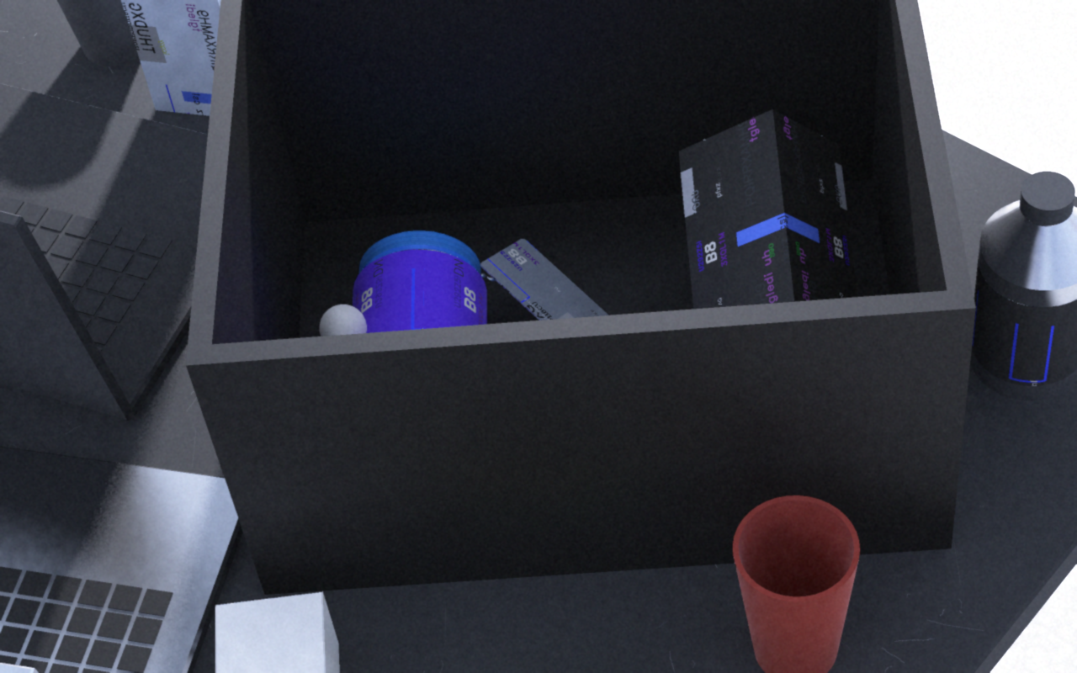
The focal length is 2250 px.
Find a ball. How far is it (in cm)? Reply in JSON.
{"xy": [342, 321], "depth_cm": 131.7}
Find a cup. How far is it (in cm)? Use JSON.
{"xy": [796, 564], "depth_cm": 124.0}
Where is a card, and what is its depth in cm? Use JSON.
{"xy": [538, 283], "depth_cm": 140.1}
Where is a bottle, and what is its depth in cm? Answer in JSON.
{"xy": [1028, 293], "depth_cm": 127.7}
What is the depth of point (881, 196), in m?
1.42
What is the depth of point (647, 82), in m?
1.40
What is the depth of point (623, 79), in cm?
139.5
